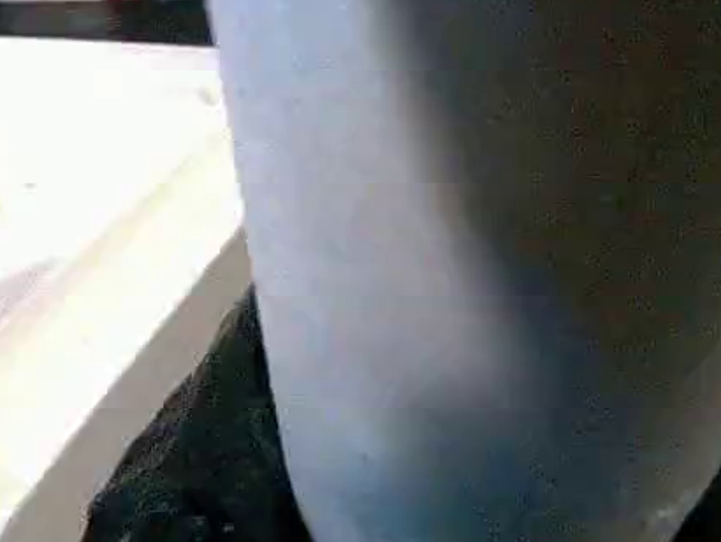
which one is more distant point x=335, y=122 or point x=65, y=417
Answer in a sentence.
Checking point x=335, y=122 against point x=65, y=417, the farther from the camera turns out to be point x=65, y=417.
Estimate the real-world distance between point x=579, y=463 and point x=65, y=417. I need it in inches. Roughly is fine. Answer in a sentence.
distance from point x=579, y=463 to point x=65, y=417 is roughly 8 in
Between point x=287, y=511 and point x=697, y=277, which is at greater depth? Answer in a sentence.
Between point x=697, y=277 and point x=287, y=511, the one that lies farther from the camera is point x=287, y=511.
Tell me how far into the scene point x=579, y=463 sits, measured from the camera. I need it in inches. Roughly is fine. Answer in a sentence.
By my estimate, point x=579, y=463 is 2 in from the camera.
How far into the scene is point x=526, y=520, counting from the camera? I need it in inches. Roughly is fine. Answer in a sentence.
Looking through the camera, point x=526, y=520 is about 2 in away.
